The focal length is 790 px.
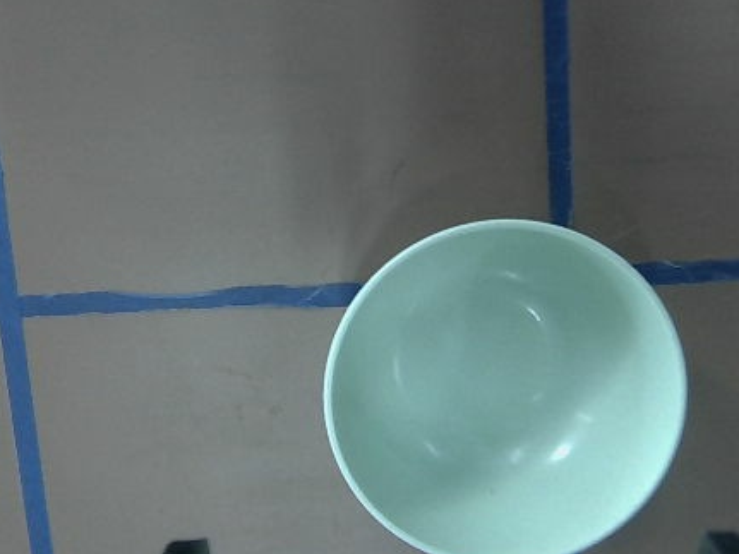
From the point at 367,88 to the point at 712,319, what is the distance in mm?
181

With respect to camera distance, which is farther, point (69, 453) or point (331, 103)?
point (69, 453)

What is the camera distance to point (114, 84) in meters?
0.33

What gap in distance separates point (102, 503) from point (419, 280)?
18.1 cm

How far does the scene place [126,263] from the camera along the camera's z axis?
0.34 m

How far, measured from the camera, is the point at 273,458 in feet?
1.18

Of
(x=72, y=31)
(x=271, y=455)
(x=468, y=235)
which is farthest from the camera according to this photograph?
(x=271, y=455)

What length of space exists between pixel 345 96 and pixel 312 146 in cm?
2.5

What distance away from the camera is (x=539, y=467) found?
33.7 cm

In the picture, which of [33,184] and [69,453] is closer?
[33,184]

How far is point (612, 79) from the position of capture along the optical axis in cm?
32.7

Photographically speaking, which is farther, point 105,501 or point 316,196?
point 105,501

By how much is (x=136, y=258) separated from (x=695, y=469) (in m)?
0.27

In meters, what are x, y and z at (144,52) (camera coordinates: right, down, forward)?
(-0.092, -0.092, 0.326)

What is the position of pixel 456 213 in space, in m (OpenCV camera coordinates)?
(0.037, -0.027, 0.339)

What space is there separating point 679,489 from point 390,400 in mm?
145

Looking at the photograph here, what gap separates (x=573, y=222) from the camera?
34.0cm

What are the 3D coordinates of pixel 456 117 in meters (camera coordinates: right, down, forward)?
(0.037, -0.067, 0.331)

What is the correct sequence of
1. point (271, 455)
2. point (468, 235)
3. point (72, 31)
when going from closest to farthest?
point (468, 235)
point (72, 31)
point (271, 455)

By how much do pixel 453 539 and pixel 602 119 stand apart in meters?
0.18

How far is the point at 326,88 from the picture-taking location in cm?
32.9

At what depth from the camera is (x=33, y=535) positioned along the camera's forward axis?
1.203 feet

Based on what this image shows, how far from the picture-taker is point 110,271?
1.129ft
